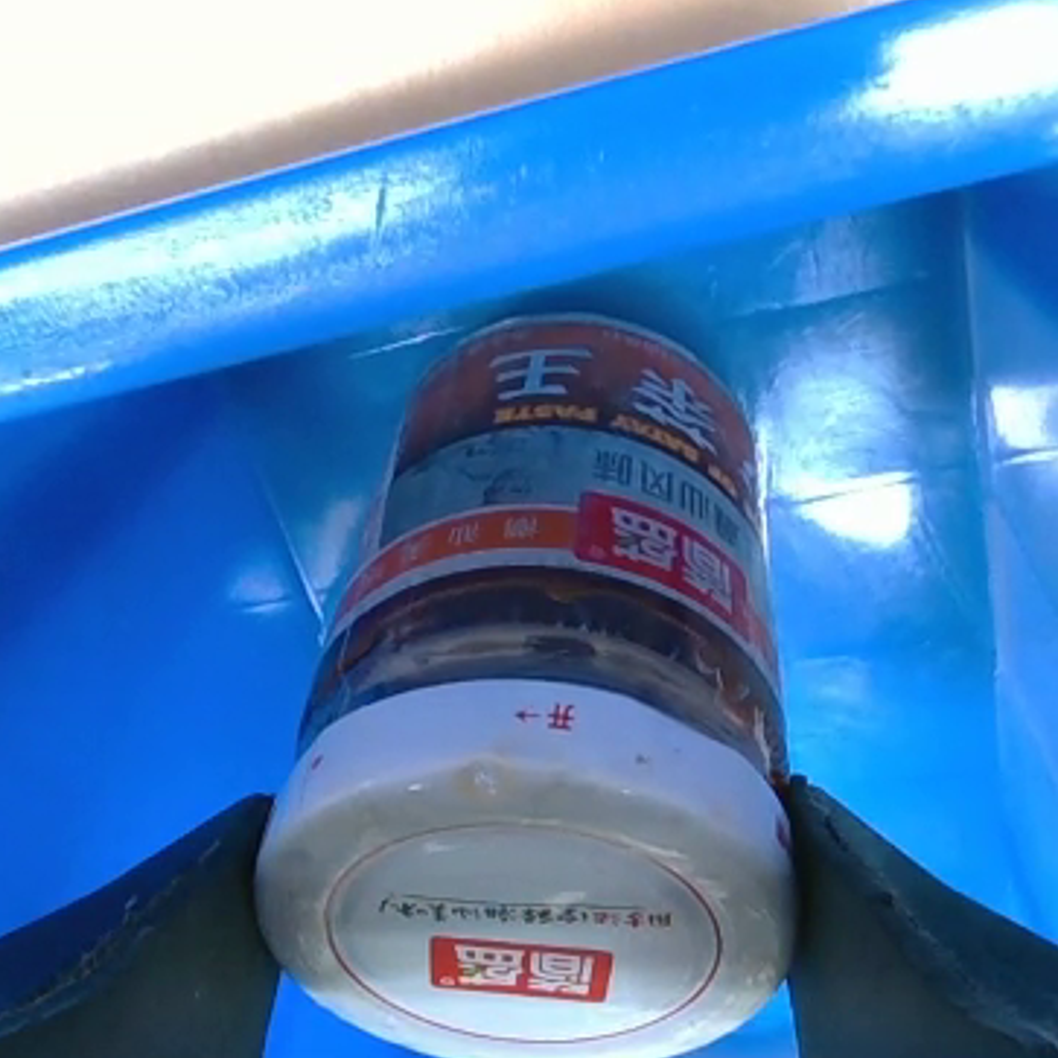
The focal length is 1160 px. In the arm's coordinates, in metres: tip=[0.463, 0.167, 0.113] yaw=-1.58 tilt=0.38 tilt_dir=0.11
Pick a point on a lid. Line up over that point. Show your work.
Lid: pixel (520, 875)
Spot straight below the gripper: (534, 815)
Error right in the image ≈ 0.001 m
Error up in the image ≈ 0.015 m, after correcting for the viewing angle (in raw pixels, the point is below the landing spot)
Image right, in the arm's axes = (cos(yaw), sin(yaw)) = (cos(-1.58), sin(-1.58)) = (-0.009, -1.000)
Image up, in the arm's axes = (-sin(yaw), cos(yaw)) = (1.000, -0.009)
Move = error right × image right + error up × image up = 0.001 × (-0.009, -1.000) + 0.015 × (1.000, -0.009) = (0.015, -0.001) m
New position = tip + move = (0.463, 0.167) + (0.015, -0.001) = (0.478, 0.166) m
Distance to move = √(0.015² + (-0.001)²) = 0.015 m
Lined up to begin with (within 0.02 m)? 0.015 < 0.02, so yes
